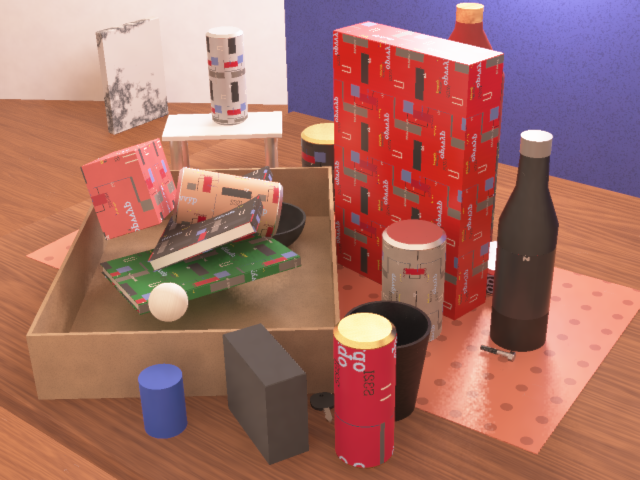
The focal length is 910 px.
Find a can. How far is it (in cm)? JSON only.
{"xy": [364, 389], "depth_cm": 76.5}
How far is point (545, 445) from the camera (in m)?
0.83
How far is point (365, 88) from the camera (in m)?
1.00
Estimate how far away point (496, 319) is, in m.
0.97
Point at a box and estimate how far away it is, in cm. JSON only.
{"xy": [130, 188], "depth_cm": 99.9}
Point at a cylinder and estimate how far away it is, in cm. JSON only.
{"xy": [163, 400], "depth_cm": 83.2}
